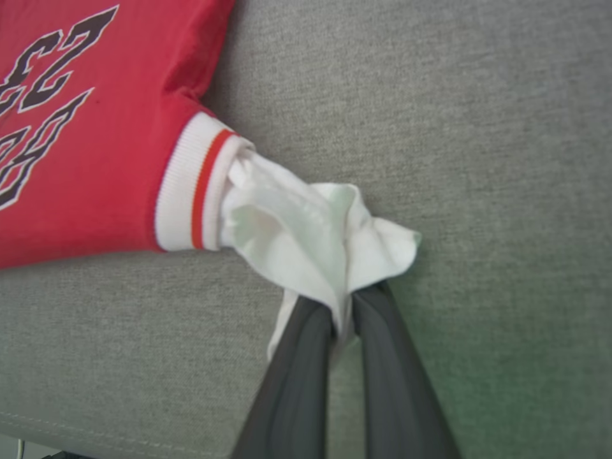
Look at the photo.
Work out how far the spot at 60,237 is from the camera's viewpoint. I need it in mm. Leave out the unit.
140
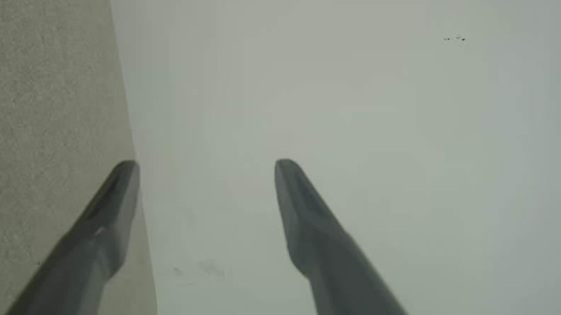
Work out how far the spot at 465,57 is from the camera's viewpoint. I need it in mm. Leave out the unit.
655
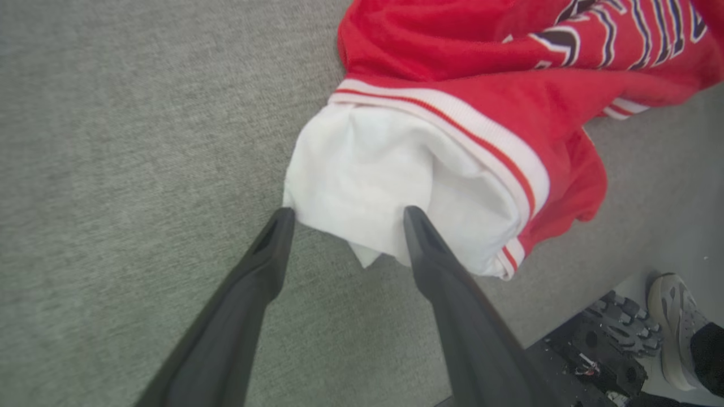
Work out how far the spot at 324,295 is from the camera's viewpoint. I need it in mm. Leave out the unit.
130
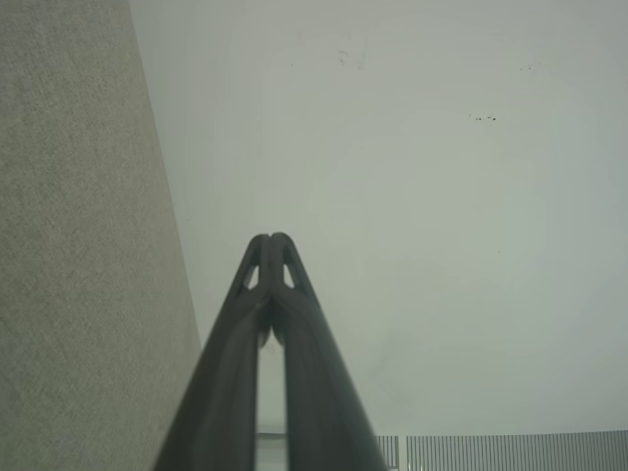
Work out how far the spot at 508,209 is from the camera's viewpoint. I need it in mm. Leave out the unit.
738
